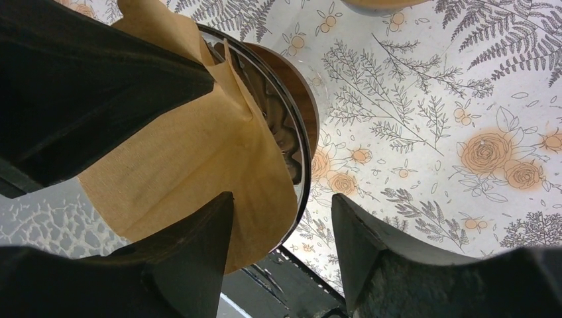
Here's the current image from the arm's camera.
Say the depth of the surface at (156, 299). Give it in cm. 6.1
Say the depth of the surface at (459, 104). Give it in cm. 26.8
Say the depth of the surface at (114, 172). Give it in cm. 14.5
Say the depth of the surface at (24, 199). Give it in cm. 45.7
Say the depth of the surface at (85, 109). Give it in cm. 9.6
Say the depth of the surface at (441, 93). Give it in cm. 26.9
